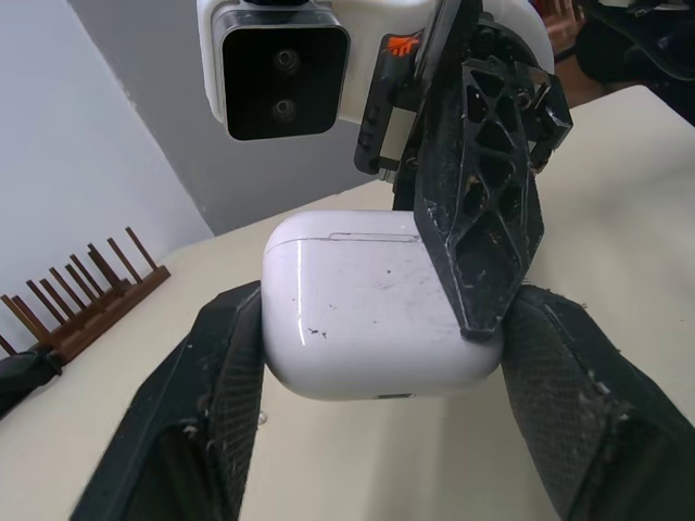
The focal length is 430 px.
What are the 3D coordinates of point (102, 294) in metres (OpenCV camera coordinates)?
(-0.361, 0.049, 0.623)

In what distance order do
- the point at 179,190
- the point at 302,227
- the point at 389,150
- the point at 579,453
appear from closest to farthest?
the point at 579,453, the point at 302,227, the point at 389,150, the point at 179,190

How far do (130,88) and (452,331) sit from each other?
0.96 meters

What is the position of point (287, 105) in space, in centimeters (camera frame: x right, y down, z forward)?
(-2.0, -5.0, 13.7)

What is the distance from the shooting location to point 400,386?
0.08 metres

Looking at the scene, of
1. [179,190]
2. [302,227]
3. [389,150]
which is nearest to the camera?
[302,227]

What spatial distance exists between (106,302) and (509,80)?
2.137 ft

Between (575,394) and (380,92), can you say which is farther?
(380,92)

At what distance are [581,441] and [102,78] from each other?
99.4 centimetres

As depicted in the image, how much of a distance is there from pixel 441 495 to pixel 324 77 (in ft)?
0.49

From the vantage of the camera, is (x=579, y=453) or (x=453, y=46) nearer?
(x=579, y=453)

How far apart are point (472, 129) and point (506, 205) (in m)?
0.02

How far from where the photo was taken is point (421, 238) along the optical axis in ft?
0.31

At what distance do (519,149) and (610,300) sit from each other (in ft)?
0.47

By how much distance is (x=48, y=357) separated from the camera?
504 millimetres

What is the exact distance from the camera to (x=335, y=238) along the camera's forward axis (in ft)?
0.30

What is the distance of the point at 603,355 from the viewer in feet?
0.21

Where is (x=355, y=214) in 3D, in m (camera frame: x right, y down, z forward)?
(0.002, -0.011, 0.099)

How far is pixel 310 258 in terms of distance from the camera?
0.292ft

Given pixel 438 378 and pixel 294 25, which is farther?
pixel 294 25

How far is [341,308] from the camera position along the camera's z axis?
8.3 cm

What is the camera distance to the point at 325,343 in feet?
0.26

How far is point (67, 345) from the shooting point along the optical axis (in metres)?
0.53
